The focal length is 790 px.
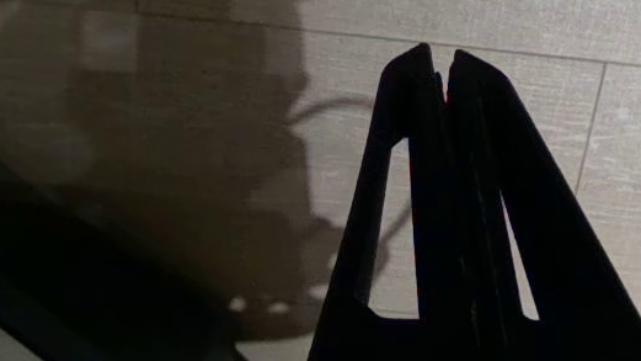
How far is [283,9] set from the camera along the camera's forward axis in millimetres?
476

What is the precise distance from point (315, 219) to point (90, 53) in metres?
0.179

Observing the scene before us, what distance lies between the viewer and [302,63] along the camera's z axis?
1.610 ft

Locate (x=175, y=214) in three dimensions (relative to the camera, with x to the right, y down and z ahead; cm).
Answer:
(-9.5, 2.1, 55.1)

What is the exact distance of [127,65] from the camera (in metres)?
0.502

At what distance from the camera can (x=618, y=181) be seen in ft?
1.673

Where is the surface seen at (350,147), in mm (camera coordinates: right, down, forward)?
(21, -23, 513)

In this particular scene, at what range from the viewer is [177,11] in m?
0.482

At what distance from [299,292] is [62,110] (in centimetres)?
20.0

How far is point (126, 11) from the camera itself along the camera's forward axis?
1.592 feet

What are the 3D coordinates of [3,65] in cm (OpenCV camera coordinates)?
(-19.6, -7.3, 50.9)

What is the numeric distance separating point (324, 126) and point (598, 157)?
178mm

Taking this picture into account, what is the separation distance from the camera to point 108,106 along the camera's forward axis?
0.516 m

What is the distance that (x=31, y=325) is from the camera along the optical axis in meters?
0.360

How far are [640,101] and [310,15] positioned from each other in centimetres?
21.2

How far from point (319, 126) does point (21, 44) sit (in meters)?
0.190

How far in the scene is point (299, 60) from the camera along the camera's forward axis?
19.29 inches
